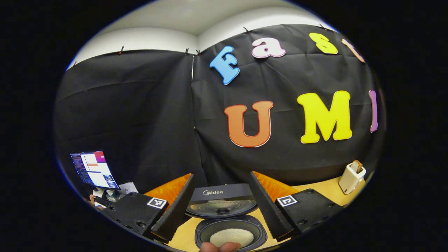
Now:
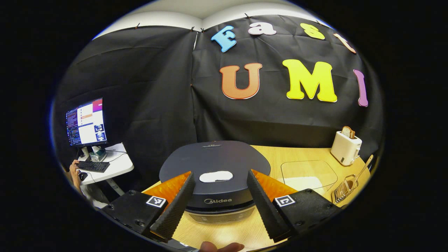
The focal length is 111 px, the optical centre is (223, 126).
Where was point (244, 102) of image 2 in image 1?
[255, 150]
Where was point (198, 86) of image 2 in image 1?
[202, 129]
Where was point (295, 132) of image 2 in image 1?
[307, 174]
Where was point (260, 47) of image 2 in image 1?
[269, 76]
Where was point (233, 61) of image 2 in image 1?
[239, 97]
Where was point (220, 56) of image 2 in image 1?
[222, 90]
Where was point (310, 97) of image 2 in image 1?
[326, 138]
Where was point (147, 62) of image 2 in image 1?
[141, 102]
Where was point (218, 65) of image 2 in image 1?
[222, 103]
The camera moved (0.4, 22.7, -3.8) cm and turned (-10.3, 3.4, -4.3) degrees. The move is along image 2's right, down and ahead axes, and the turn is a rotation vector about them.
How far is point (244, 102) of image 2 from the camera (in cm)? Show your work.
Same point in image 1: (255, 150)
Lens distortion: too large to triangulate
Depth ~ 69.8 cm
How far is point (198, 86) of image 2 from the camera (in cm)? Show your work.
Same point in image 1: (202, 129)
Lens distortion: too large to triangulate
Depth ~ 82.3 cm
